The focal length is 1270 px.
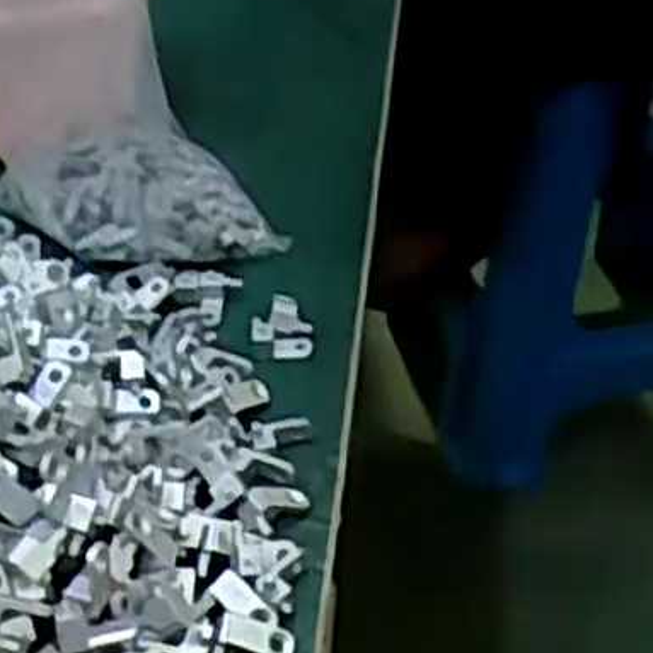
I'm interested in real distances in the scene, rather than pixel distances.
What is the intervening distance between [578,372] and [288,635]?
0.941 meters

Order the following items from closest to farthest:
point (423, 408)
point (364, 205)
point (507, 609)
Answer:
1. point (364, 205)
2. point (507, 609)
3. point (423, 408)

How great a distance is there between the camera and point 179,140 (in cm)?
54.2

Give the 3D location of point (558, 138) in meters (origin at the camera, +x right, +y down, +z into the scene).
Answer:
(0.229, -0.185, 1.258)

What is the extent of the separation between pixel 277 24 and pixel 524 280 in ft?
2.809

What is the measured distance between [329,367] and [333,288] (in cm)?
4.6

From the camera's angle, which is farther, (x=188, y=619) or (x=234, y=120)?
(x=234, y=120)

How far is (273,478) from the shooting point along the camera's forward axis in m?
0.432

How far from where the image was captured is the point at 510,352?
4.134 ft

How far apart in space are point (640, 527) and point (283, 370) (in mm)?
935

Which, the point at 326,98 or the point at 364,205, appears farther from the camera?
the point at 326,98

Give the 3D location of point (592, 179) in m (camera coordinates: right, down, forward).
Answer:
(0.284, -0.157, 1.362)

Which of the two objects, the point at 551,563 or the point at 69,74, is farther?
the point at 551,563

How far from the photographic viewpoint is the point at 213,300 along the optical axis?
51.0cm

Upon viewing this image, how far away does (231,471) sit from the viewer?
425 mm

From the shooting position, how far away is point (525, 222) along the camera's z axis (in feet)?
4.630

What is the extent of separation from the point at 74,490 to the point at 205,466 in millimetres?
60

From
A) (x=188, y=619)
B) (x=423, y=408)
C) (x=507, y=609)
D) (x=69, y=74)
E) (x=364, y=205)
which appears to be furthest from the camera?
(x=423, y=408)

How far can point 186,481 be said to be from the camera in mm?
417

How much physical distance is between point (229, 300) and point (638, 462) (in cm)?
94.7

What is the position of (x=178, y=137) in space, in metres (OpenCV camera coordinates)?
(-0.064, -0.081, 0.542)

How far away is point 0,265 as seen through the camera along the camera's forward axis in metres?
0.489

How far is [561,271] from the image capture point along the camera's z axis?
5.028 ft
